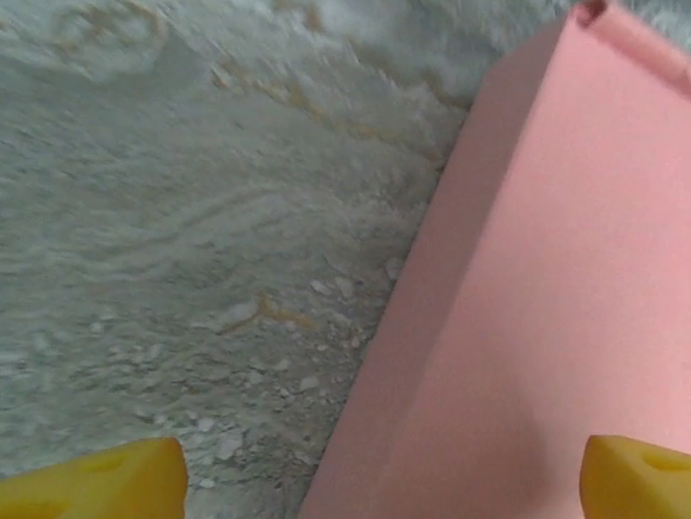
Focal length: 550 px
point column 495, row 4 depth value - 140mm
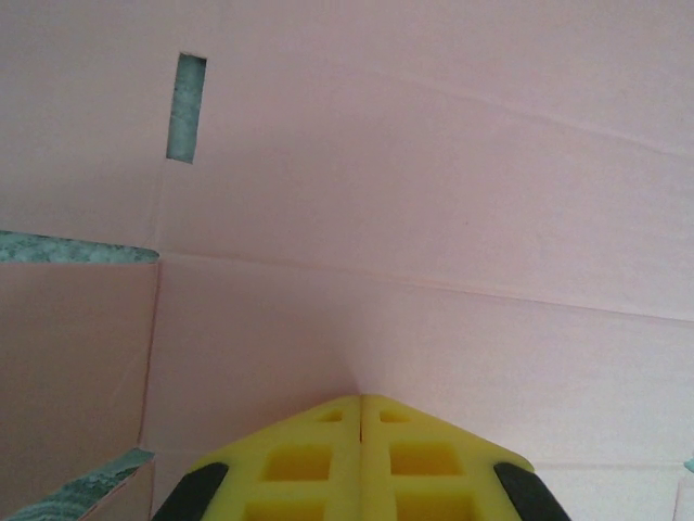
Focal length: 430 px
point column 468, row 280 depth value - 100mm
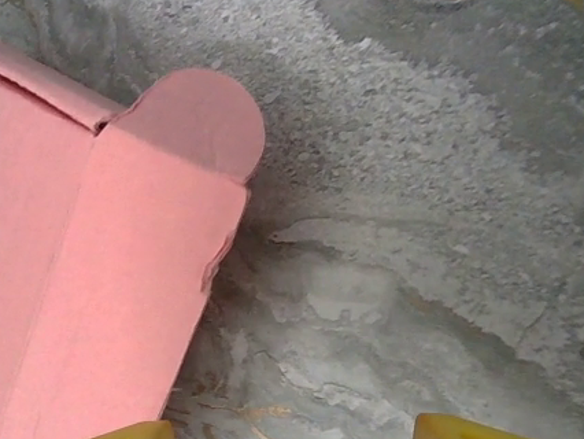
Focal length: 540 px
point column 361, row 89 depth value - 140mm
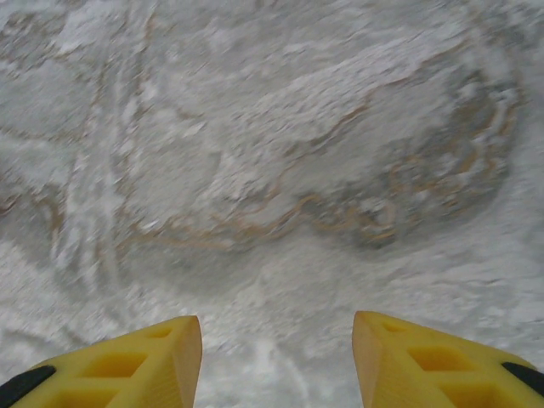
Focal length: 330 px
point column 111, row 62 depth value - 207mm
